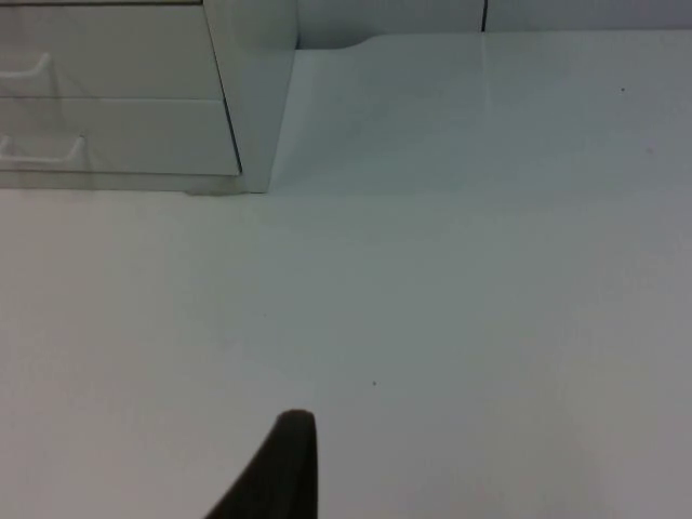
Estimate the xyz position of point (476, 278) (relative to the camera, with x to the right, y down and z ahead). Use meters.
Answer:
(0.101, 0.000, 0.506)

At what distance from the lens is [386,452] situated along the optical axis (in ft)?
1.371

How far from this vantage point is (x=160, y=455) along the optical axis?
0.425m

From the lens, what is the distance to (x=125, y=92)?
0.511 meters

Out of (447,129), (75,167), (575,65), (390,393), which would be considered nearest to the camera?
(390,393)

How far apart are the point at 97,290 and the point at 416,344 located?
252mm

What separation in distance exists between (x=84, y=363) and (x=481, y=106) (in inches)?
16.94

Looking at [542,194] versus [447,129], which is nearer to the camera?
[542,194]

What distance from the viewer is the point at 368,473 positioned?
1.344 feet

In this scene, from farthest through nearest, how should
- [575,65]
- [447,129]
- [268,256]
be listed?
[575,65], [447,129], [268,256]

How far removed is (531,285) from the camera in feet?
1.638

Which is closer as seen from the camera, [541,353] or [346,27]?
[541,353]

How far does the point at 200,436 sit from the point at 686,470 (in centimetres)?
30.2

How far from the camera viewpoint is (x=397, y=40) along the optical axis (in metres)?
0.735

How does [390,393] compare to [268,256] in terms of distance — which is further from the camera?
[268,256]

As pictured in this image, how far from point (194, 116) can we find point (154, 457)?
263 millimetres

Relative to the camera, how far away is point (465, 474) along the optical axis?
15.98 inches

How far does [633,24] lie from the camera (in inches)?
28.66

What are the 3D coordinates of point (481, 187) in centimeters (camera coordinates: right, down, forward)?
(11.9, -7.9, 57.4)

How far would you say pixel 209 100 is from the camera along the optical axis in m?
0.510

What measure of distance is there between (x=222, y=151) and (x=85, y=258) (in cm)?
14.1

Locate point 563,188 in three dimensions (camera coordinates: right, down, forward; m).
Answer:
(0.187, -0.077, 0.567)
